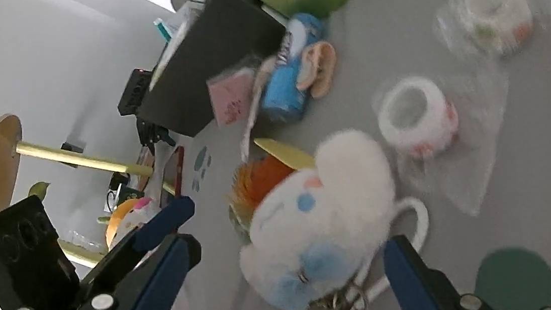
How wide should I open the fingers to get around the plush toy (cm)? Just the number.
6.7
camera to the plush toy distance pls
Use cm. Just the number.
16.0
